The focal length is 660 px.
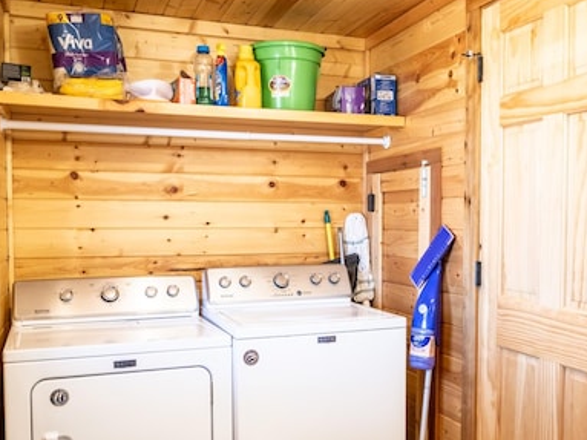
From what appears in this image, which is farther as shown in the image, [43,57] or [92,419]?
[43,57]

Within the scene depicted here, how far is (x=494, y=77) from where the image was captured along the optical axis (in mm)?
2242

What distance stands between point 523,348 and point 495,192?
533 millimetres

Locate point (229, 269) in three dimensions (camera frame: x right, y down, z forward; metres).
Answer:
(-0.27, 0.21, 2.84)

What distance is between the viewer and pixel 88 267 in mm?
2820

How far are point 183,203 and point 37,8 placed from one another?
96 cm

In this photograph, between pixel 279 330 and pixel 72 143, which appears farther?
pixel 72 143

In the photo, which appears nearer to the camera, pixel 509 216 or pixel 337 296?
pixel 509 216

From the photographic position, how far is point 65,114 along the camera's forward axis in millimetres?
2598

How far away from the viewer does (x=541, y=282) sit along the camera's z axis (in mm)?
2029

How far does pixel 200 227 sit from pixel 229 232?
13cm

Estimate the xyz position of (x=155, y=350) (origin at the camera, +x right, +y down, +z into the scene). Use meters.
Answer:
(-0.46, 0.43, 2.21)

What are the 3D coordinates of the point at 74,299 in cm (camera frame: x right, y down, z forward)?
(-84, 31, 258)

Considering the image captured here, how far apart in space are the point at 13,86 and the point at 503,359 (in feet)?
6.43

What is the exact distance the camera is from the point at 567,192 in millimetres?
1938

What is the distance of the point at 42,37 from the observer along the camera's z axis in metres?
2.78

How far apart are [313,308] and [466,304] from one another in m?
0.71

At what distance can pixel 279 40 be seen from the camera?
2933mm

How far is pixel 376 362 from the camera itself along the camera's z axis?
2.44 m

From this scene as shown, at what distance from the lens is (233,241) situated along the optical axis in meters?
3.02

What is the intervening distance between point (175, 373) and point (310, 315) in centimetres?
61
